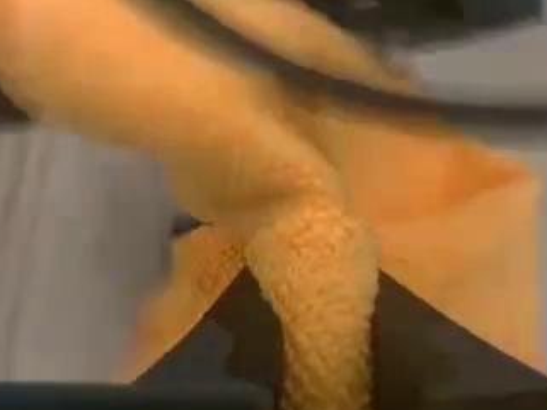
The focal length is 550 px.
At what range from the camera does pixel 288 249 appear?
83 mm

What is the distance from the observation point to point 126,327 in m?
0.210

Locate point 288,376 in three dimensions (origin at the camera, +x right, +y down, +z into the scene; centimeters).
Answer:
(0.2, 2.2, 7.3)

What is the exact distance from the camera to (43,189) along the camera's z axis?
251mm

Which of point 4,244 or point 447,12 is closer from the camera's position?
point 447,12

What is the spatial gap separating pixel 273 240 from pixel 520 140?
20.4 centimetres

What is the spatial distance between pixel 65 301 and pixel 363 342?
0.172 meters

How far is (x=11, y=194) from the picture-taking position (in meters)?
0.251

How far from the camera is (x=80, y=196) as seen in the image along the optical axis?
9.78 inches

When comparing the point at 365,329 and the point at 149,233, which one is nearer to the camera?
the point at 365,329

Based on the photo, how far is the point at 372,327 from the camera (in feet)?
0.246

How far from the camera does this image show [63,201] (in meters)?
0.247

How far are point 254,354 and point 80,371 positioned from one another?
0.521 feet

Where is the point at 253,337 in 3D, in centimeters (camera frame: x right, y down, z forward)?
(-0.3, 1.6, 6.9)

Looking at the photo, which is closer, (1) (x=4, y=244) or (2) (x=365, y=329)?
(2) (x=365, y=329)

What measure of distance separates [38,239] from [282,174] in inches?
7.00

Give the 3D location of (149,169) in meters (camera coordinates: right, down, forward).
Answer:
(-0.058, -0.017, 0.255)

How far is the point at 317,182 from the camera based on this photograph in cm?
9.1

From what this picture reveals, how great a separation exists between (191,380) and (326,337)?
0.073 feet

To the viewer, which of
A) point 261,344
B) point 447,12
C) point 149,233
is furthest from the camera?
point 149,233

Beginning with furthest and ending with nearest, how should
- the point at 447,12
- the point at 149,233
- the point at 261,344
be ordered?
the point at 149,233, the point at 447,12, the point at 261,344

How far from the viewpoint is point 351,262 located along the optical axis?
0.081 metres

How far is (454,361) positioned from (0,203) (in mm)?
235
